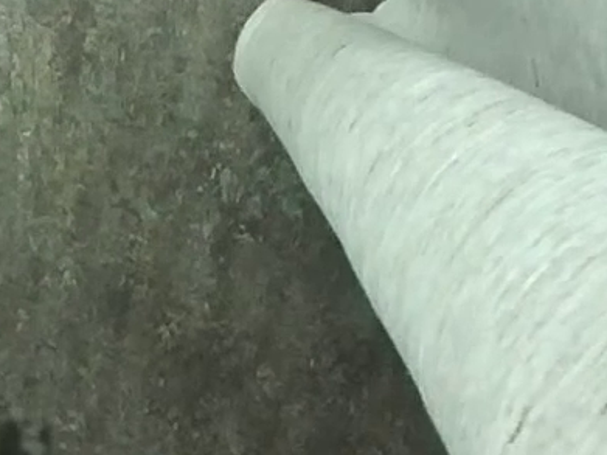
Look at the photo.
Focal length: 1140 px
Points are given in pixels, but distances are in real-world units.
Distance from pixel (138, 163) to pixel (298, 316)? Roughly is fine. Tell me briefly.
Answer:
Looks like 1 foot.
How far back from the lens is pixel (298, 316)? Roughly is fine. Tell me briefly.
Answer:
Pixel (298, 316) sits about 5 feet away.
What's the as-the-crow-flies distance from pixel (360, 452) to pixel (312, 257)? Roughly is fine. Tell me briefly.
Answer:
Estimated: 1 foot.
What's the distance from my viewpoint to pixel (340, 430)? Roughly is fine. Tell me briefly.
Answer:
Looks like 5 feet.
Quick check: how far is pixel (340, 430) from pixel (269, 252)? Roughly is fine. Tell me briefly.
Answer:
Looks like 1 foot.
